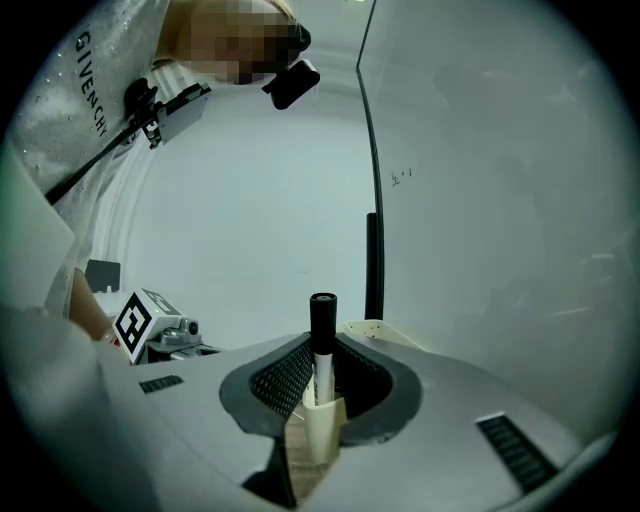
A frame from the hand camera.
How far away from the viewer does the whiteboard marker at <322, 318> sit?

Approx. 9.6 cm

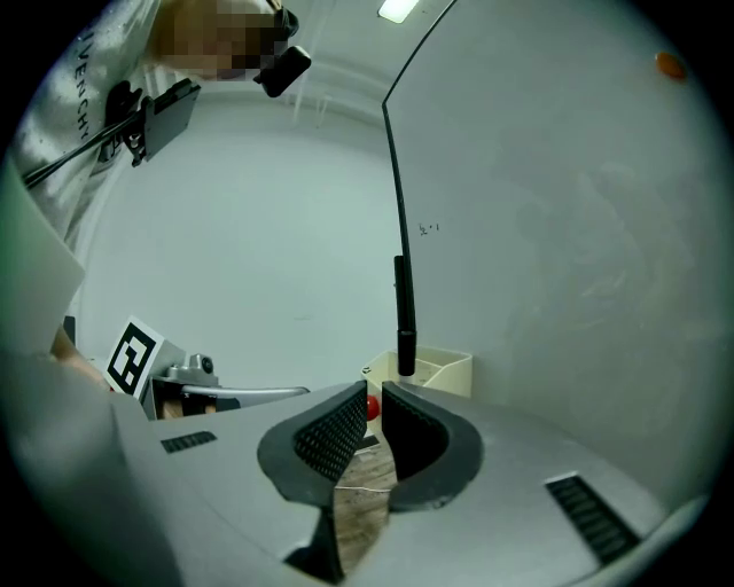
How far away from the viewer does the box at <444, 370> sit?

Approx. 16.7 cm

